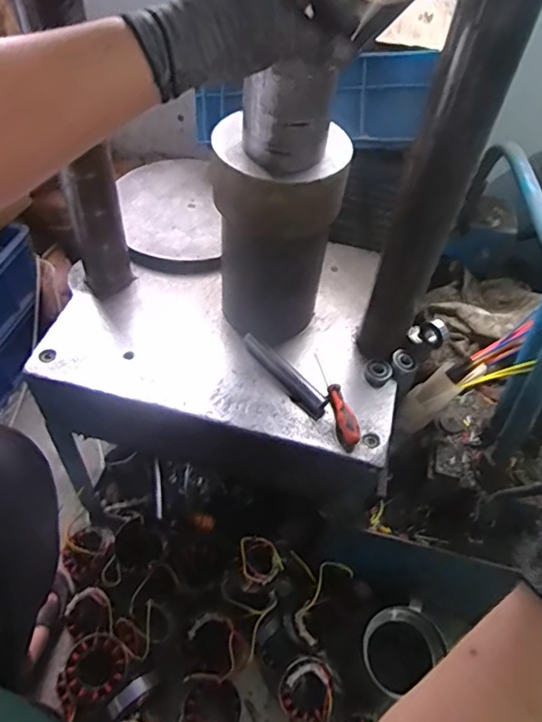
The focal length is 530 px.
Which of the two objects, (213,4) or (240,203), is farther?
(240,203)

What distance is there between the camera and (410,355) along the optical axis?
0.71m

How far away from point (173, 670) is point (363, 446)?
50.0cm

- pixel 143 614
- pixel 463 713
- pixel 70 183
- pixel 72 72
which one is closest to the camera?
pixel 463 713

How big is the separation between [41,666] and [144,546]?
239mm

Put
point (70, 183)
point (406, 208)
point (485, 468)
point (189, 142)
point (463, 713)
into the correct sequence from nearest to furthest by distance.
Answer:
1. point (463, 713)
2. point (406, 208)
3. point (70, 183)
4. point (485, 468)
5. point (189, 142)

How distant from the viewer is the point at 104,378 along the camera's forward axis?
0.67 metres

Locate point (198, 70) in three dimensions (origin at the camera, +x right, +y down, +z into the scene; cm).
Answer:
(-5.1, -20.4, 37.4)

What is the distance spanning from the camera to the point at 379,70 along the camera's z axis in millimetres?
763

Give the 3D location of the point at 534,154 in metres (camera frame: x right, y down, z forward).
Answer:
(0.531, -0.415, 1.072)

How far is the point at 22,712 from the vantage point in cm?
41.9

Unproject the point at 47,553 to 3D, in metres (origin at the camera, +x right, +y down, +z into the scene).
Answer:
(-0.264, 0.227, 0.630)

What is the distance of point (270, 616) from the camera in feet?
2.80

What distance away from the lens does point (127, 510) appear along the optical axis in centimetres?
98.8

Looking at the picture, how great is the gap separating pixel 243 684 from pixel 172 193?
81.6 cm

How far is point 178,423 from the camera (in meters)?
0.67

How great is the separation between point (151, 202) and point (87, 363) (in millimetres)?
322

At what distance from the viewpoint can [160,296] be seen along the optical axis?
762 millimetres

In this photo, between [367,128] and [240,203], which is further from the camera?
[367,128]

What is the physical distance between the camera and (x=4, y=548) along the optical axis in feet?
1.79

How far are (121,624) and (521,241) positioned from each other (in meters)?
1.08

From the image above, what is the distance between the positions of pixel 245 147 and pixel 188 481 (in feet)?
2.06

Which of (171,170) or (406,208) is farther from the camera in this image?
(171,170)
